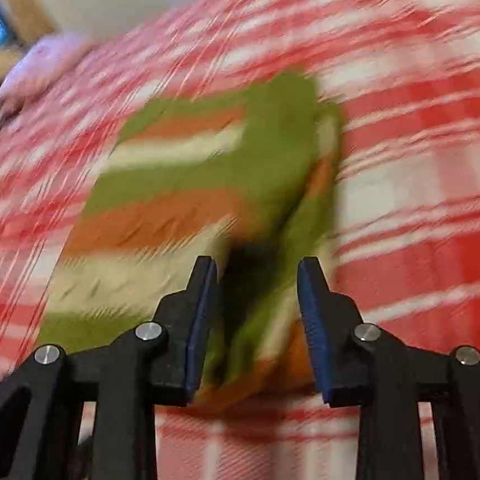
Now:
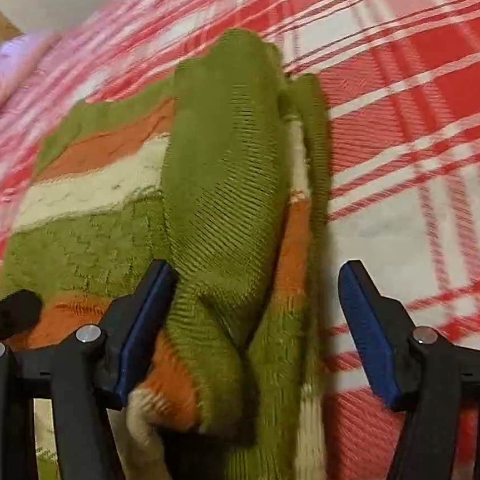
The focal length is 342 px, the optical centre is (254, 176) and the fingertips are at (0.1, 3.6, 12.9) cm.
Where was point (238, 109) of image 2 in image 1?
[293, 133]
